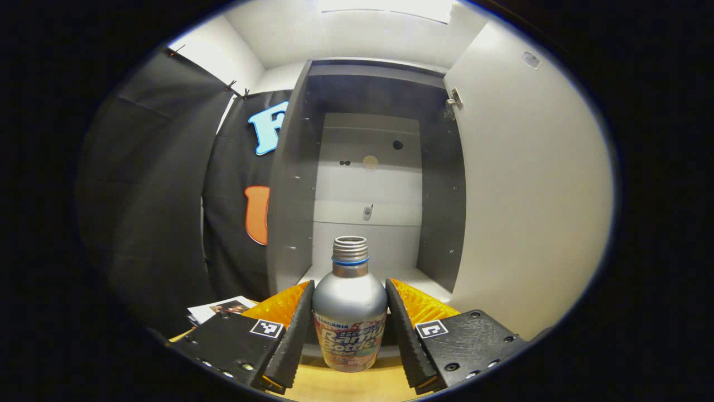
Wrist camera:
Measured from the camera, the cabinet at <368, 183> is 0.558 metres away.
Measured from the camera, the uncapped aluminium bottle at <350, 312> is 0.088 metres away.
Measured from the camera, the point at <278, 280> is 0.263 metres away.
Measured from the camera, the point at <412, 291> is 0.107 metres away.
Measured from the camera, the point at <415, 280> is 0.425 metres away.
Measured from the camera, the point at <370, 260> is 0.531 metres away.
